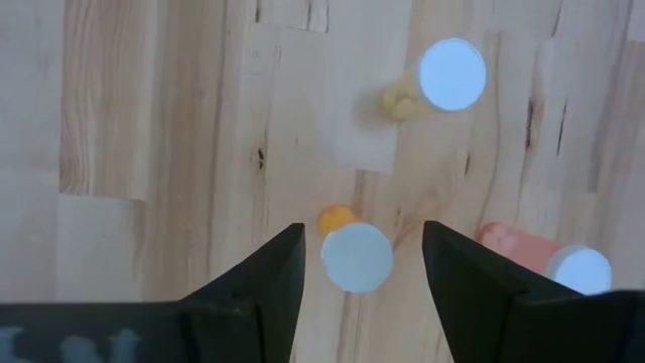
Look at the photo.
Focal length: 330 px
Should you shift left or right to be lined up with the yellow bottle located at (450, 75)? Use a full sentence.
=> To grasp the yellow bottle located at (450, 75), the jaws have to slide right.
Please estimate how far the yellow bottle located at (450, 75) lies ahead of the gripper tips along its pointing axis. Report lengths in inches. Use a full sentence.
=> Looking down the gripper's axis, the fingertips are behind the yellow bottle located at (450, 75) by 1.3 in.
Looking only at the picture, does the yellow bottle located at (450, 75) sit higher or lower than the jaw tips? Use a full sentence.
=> In the picture, the yellow bottle located at (450, 75) appears higher than the jaw tips.
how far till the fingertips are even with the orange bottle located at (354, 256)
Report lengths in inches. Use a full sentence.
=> The remaining forward travel before the fingers are even with the orange bottle located at (354, 256) is 0.5 in.
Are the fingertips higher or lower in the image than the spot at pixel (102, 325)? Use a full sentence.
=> The fingertips are higher in the image.
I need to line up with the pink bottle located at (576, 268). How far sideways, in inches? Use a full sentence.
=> With respect to the gripper tips, the lateral displacement of the pink bottle located at (576, 268) is 3.8 in right.
